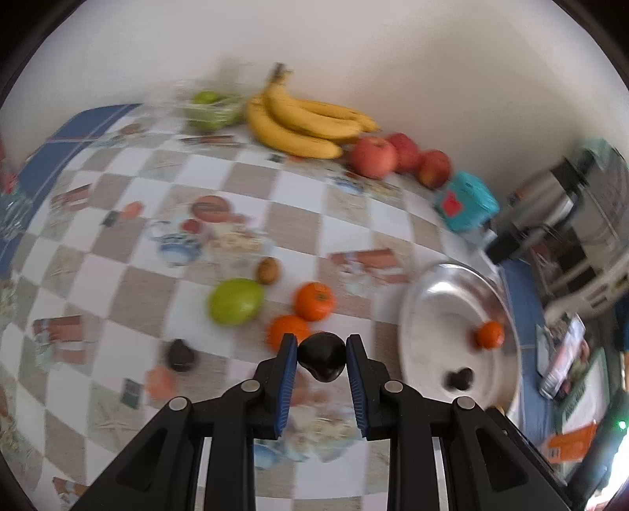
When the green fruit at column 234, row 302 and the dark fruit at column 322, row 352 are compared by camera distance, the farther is the green fruit.
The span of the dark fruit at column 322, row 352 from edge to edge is 25 millimetres.
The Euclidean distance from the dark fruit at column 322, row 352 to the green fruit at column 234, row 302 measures 95 millimetres.
